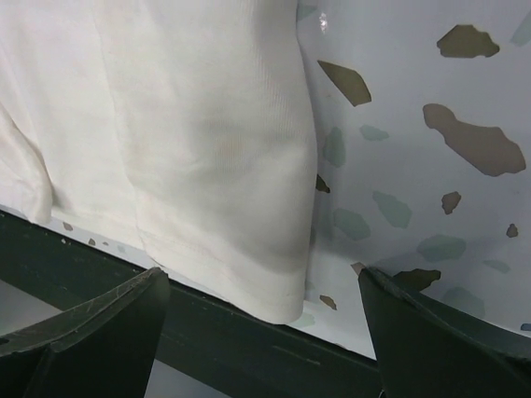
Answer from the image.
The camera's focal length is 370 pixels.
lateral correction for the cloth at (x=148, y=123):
4.4 cm left
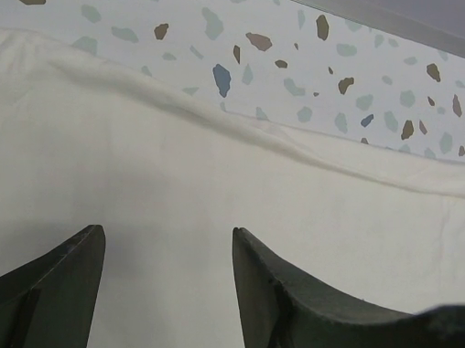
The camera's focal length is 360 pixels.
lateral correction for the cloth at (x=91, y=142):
4.5 cm left
